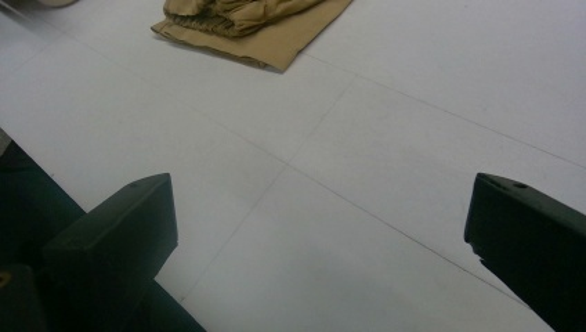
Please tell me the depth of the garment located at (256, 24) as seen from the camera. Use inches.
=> The camera is 10.3 inches from the garment located at (256, 24).
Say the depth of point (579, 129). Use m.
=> Somewhere near 0.189 meters.
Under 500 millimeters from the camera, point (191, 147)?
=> yes
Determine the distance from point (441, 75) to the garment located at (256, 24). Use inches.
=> Around 6.2 inches, point to point.
